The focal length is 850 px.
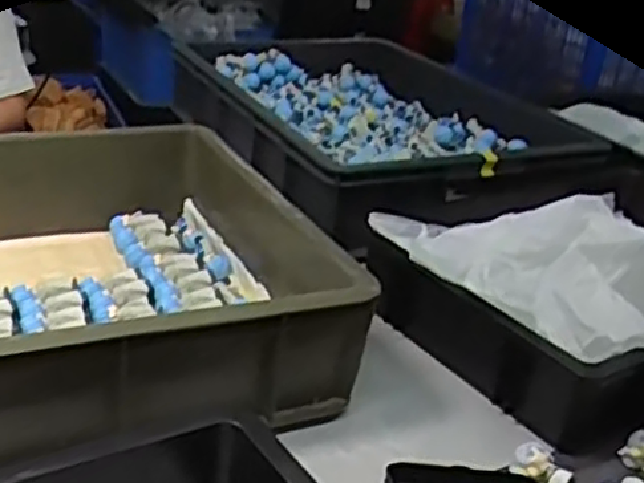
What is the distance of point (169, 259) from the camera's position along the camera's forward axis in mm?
845

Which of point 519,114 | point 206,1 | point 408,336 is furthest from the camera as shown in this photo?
point 206,1

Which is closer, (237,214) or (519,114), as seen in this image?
(237,214)

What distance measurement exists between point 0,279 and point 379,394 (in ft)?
1.22

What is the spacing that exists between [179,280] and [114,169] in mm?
167

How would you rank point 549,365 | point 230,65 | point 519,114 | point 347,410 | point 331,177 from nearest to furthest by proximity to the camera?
point 549,365 < point 347,410 < point 331,177 < point 519,114 < point 230,65

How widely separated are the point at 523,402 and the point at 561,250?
132 mm

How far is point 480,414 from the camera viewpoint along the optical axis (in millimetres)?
703

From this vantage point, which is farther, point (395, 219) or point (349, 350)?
point (395, 219)

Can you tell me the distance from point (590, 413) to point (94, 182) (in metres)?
0.54

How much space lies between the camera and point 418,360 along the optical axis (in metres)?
0.77

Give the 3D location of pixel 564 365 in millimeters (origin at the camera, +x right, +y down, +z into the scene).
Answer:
(178, 91, 630)

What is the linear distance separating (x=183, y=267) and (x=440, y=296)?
258 mm

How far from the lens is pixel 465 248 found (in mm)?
741

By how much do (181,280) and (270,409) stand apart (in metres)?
0.20

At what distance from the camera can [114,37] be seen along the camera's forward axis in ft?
7.06

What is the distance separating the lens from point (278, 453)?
524 millimetres

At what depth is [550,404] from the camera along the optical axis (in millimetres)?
657

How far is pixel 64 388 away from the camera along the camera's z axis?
23.70 inches

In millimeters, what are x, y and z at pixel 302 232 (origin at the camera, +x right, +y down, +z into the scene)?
(-17, -8, 744)

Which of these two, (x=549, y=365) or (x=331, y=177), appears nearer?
(x=549, y=365)

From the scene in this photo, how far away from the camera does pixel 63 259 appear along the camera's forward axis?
0.84 metres

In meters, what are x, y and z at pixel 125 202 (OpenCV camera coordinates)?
(-0.214, -0.043, 0.921)
